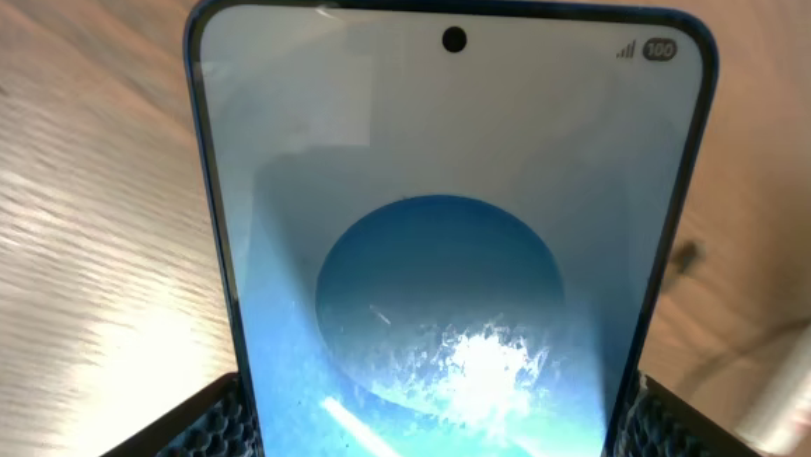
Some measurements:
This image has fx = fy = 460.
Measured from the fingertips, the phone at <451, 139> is 2 inches away.
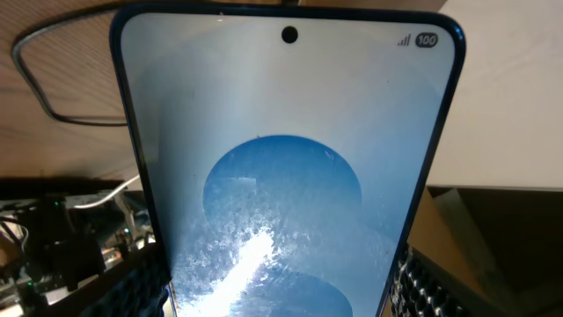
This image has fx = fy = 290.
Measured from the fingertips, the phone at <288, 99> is 2 inches away.
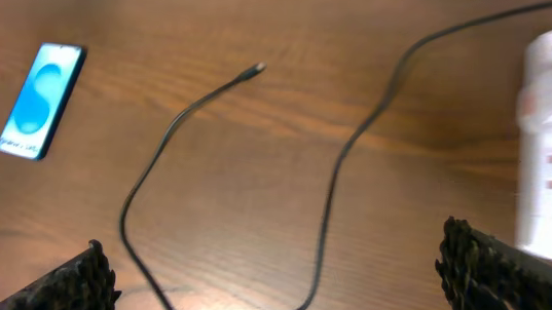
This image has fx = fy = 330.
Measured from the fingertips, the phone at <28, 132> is 18 inches away.
